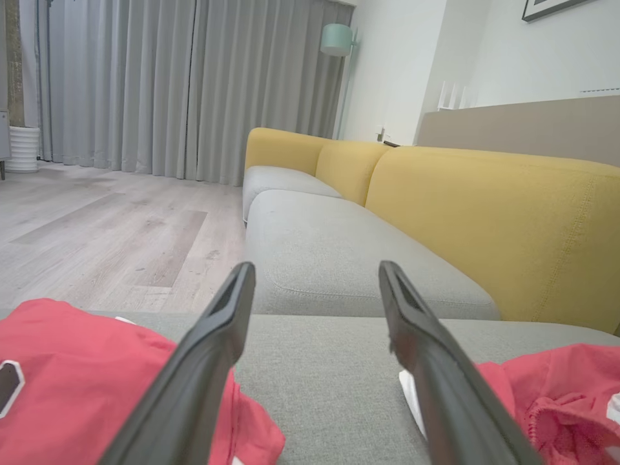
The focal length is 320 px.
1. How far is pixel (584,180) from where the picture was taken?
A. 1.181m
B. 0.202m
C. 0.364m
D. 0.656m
D. 0.656m
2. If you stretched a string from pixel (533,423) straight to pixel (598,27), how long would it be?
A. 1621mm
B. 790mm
A. 1621mm
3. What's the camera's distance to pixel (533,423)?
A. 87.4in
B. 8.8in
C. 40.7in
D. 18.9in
B. 8.8in
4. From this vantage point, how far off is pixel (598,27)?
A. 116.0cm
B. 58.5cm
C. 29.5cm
A. 116.0cm
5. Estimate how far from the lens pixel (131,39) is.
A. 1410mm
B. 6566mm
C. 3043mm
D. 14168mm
C. 3043mm
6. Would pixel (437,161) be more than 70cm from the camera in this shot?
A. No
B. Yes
B. Yes
